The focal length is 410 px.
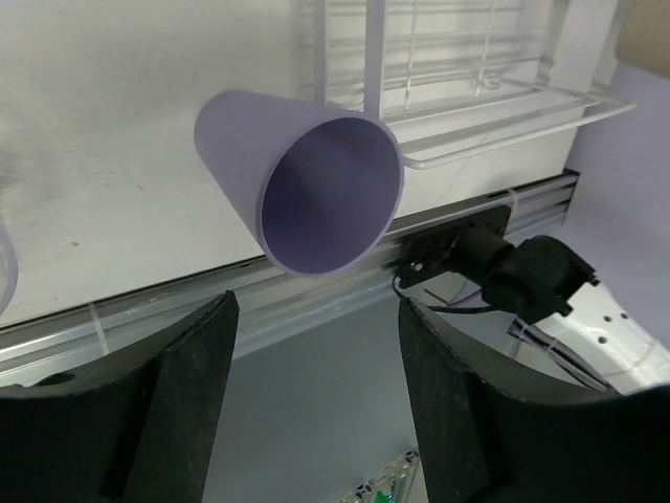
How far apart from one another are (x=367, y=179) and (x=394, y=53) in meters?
0.162

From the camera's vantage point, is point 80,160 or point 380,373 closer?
point 80,160

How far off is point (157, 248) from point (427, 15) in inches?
11.33

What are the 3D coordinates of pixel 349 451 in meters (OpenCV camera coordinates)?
(0.024, 0.299, 0.620)

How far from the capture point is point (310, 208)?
0.255m

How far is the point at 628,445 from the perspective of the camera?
0.038 m

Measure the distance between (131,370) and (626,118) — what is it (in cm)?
71.7

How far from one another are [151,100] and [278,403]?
341mm

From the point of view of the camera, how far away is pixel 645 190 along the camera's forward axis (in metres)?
0.590

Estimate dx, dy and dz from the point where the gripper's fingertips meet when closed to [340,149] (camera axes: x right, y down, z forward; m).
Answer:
(0.010, -0.079, 0.092)

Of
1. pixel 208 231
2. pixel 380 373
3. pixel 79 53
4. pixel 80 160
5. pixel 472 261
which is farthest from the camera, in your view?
pixel 380 373

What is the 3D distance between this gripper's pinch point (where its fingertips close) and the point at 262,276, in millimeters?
221

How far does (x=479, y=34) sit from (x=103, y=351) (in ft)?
1.402

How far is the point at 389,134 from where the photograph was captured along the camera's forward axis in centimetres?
20.2

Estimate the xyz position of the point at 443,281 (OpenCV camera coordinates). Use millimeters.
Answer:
(147, 36, 549)

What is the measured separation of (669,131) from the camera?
0.549 m

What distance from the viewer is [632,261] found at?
0.628 meters

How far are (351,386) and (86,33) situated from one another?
458 mm

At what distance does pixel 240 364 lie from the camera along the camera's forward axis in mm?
396

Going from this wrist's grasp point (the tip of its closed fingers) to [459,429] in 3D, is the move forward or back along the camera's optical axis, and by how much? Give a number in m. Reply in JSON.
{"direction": "back", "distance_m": 0.071}

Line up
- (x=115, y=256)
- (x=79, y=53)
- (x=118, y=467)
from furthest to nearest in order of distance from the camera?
(x=115, y=256) → (x=79, y=53) → (x=118, y=467)

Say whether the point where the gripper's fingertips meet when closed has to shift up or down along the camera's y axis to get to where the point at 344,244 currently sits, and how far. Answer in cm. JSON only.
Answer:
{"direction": "up", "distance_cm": 2.3}

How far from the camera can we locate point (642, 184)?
591 mm

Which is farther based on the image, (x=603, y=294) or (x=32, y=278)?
(x=603, y=294)

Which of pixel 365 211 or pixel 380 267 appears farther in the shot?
pixel 380 267

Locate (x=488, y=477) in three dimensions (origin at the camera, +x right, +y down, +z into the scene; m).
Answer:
(0.025, 0.036, 0.066)

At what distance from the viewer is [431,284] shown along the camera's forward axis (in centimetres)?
53.4
